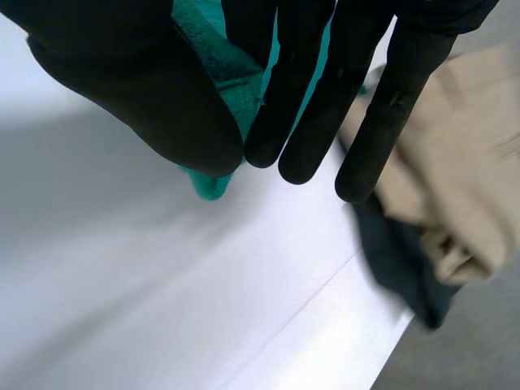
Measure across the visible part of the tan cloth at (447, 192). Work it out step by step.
True size ≈ 21.9 cm
Endpoints: (447, 62), (447, 282)
Size in pixels = 282 - 62 = 220 px
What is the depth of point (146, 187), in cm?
20.7
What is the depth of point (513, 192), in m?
0.30
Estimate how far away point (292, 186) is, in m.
0.29
